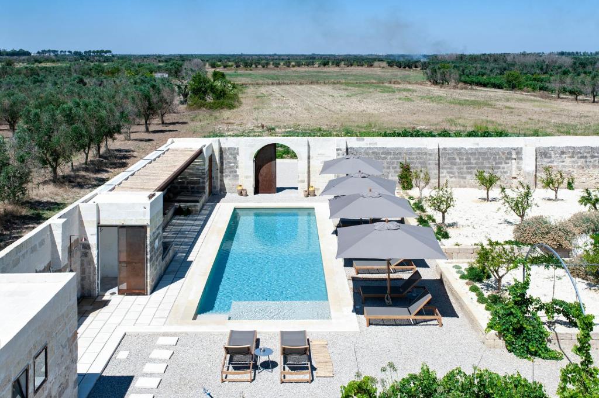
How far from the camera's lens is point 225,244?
60.7 ft

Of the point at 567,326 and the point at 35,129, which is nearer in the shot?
the point at 567,326

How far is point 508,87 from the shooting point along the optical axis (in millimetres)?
78250

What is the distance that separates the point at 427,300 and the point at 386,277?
98.3 inches

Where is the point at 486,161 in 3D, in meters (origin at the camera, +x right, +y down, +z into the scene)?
(7.80, -1.56, 24.84)

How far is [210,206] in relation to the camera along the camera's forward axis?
2261cm

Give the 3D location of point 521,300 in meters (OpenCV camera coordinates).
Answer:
(4.24, 1.93, 11.38)

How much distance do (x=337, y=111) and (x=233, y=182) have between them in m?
27.0

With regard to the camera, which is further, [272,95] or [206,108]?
[272,95]

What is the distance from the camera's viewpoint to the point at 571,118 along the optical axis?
44750 mm

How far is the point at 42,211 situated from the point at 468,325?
624 inches

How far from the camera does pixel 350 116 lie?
45781 millimetres

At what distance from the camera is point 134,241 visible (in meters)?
13.9

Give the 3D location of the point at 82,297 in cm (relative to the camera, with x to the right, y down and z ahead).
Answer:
(-502, 228, 1375)

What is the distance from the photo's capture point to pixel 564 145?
81.1ft

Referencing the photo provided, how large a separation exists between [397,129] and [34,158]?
2167 centimetres

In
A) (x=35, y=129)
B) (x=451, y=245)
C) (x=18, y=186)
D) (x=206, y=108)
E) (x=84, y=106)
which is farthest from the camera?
(x=206, y=108)

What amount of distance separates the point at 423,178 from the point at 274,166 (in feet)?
19.9

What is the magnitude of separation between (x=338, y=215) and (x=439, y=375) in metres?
6.08

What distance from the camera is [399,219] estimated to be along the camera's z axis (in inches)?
791

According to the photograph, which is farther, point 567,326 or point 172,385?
point 567,326

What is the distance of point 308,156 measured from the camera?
24141 mm

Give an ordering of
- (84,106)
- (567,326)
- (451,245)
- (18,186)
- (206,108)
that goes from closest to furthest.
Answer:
(567,326), (451,245), (18,186), (84,106), (206,108)
